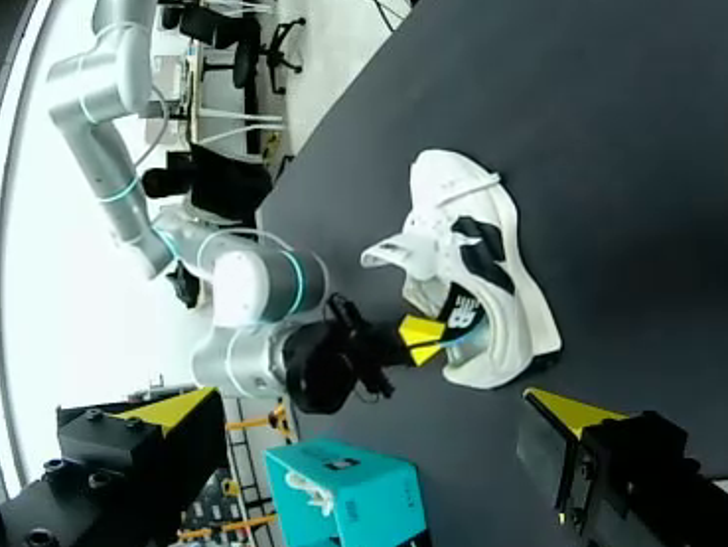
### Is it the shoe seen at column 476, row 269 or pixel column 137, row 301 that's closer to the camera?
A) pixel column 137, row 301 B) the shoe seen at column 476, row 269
B

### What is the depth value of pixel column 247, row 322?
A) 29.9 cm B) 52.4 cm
B

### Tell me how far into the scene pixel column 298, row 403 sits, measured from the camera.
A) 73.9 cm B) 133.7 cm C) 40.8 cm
C

